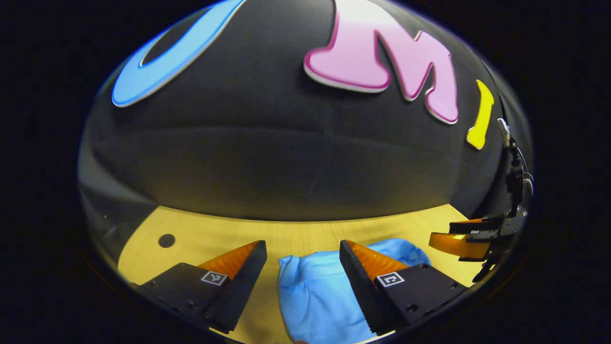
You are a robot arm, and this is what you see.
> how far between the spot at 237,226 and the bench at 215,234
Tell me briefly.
approx 5.9 centimetres
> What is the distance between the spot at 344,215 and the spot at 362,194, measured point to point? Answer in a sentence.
It's about 8.3 centimetres.
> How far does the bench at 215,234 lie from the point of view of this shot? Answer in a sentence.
That's 27.1 centimetres.
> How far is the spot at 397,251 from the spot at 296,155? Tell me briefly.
31.2 centimetres or so.
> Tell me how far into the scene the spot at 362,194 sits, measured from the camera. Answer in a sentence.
The depth is 27.9 centimetres.
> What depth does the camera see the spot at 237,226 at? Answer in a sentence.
It's roughly 30.7 centimetres from the lens.
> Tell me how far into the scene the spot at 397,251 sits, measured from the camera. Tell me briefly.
Somewhere near 26.1 centimetres.
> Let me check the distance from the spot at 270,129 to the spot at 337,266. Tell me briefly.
Just about 28.2 centimetres.
